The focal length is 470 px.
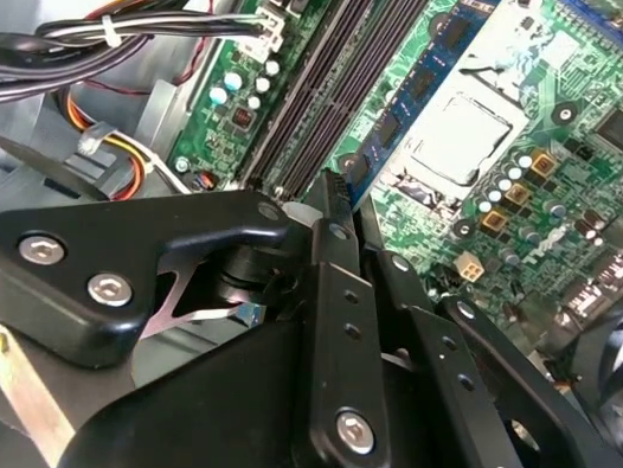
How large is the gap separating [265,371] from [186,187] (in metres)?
0.178

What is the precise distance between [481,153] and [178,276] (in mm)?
180

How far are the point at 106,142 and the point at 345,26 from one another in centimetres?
11.8

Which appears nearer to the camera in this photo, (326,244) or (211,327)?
(326,244)

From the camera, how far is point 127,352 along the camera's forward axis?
0.073 m

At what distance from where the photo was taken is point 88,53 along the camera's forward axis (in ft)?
0.528

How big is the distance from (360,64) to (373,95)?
0.052 feet

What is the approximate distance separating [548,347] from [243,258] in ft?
0.676

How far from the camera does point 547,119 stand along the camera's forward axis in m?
0.227

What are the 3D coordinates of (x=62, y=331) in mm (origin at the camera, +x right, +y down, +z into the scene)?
(-37, 14, 68)

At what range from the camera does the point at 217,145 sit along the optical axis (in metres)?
0.233

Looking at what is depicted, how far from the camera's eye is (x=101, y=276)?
0.074 m

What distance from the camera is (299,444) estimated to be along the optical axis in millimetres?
64

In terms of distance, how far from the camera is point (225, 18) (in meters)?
0.168

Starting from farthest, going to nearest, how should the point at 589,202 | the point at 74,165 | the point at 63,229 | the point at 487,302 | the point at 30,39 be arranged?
the point at 487,302, the point at 589,202, the point at 74,165, the point at 30,39, the point at 63,229

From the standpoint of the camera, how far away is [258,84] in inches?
8.13

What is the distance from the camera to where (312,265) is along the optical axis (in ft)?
0.348

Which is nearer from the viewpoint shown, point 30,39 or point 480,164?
point 30,39

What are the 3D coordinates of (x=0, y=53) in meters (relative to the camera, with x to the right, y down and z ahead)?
(-0.097, -0.056, 0.143)

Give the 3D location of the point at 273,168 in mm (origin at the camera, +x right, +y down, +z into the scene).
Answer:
(-19, -33, 235)

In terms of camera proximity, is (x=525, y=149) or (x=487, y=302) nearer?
(x=525, y=149)

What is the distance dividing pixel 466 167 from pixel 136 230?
0.608ft

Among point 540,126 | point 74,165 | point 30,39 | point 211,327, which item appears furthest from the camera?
point 211,327
